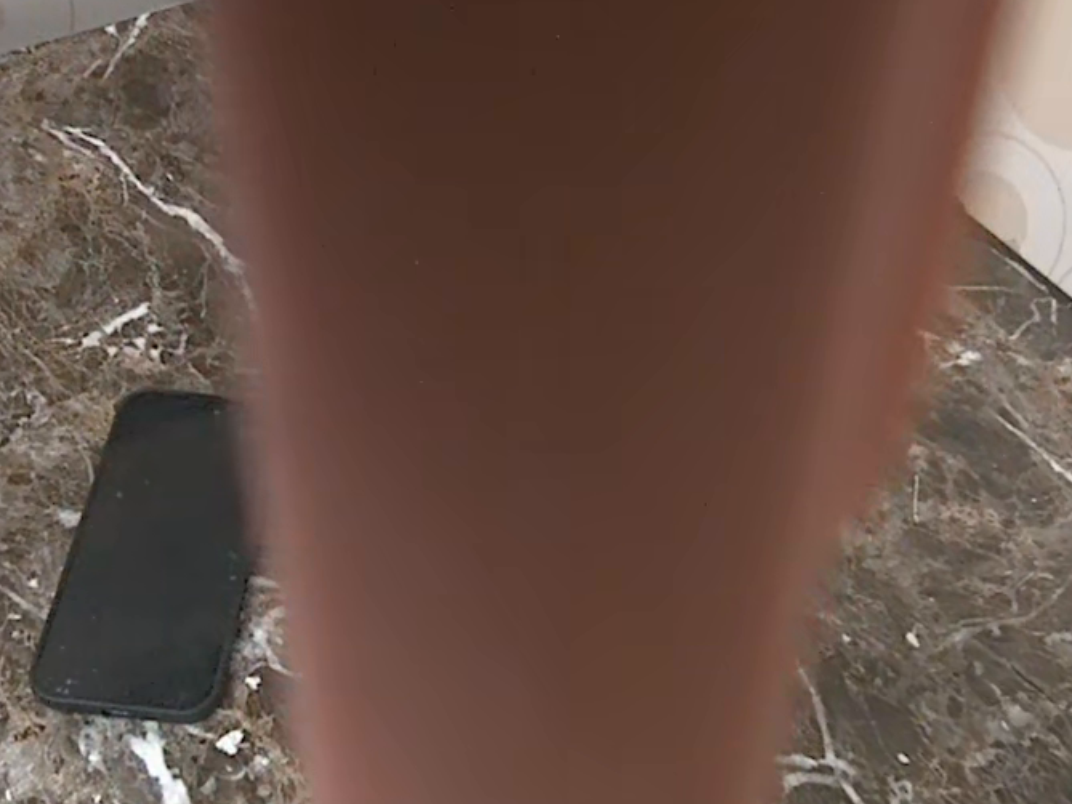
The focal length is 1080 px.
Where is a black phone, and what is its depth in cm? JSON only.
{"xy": [140, 633], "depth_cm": 43.3}
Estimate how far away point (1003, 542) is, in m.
0.52
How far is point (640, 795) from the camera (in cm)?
4.0
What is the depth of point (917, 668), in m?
0.47
